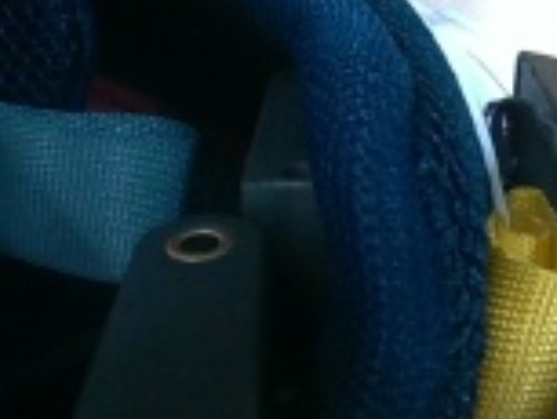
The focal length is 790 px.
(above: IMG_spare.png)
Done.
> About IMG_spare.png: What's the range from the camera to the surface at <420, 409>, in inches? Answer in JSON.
{"result_in": 3.0}
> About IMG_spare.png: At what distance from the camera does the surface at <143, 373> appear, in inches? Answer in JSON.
{"result_in": 2.6}
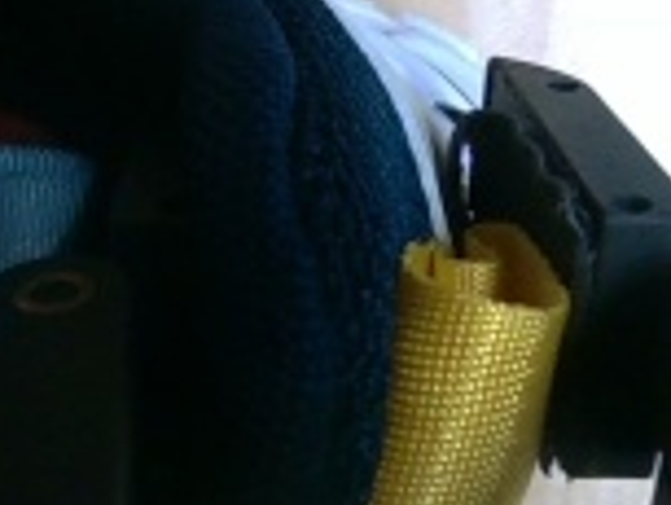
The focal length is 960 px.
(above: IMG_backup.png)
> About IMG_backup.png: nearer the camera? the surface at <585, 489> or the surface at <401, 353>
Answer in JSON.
{"result": "surface at <401, 353>"}
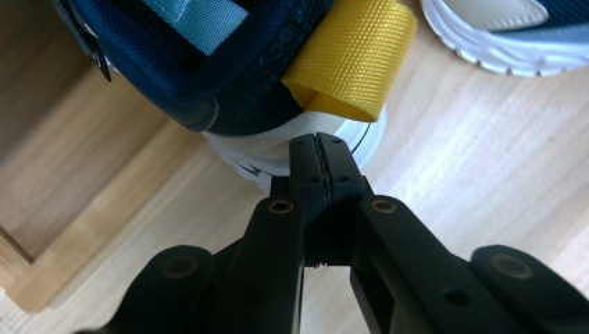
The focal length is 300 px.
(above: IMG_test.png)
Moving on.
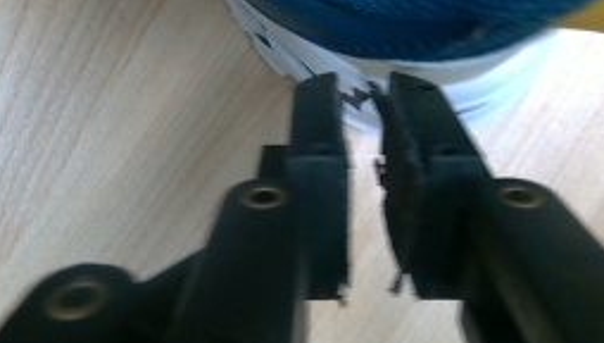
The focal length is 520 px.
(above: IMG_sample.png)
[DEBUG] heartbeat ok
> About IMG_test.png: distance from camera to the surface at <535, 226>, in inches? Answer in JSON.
{"result_in": 6.9}
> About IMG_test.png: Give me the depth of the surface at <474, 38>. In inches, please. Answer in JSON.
{"result_in": 6.3}
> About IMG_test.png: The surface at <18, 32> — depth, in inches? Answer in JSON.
{"result_in": 6.9}
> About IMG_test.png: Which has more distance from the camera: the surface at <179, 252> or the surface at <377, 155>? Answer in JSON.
{"result": "surface at <377, 155>"}
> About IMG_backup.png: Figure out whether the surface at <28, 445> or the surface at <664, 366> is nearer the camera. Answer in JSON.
{"result": "surface at <28, 445>"}
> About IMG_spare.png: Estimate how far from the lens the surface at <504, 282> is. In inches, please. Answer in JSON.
{"result_in": 3.2}
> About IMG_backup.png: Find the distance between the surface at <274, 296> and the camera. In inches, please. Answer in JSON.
{"result_in": 3.2}
